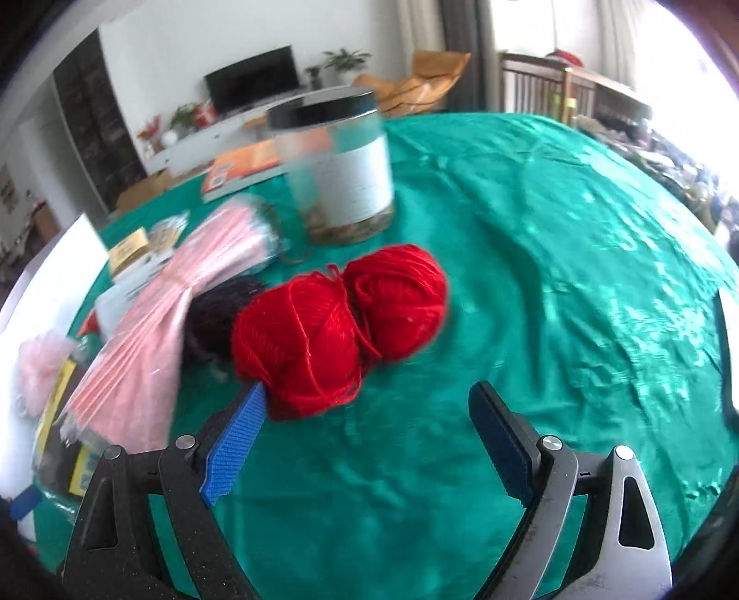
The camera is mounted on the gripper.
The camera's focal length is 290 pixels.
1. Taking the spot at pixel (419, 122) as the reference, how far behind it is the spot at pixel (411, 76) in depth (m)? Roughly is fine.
1.21 meters
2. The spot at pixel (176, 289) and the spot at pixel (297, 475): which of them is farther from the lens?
The spot at pixel (176, 289)
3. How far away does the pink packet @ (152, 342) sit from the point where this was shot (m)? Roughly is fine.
0.13 meters
